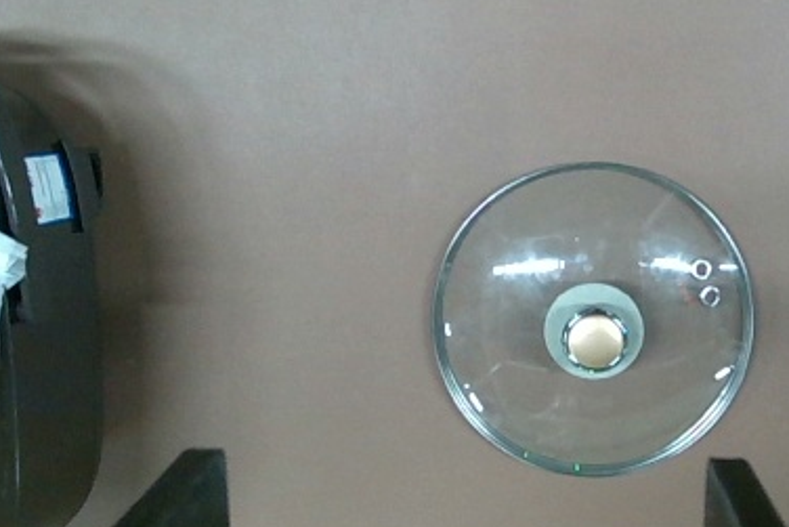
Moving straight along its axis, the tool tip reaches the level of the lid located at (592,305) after 40.3 centimetres.
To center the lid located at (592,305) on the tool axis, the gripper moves 6.1 centimetres to the right and 5.1 centimetres down.
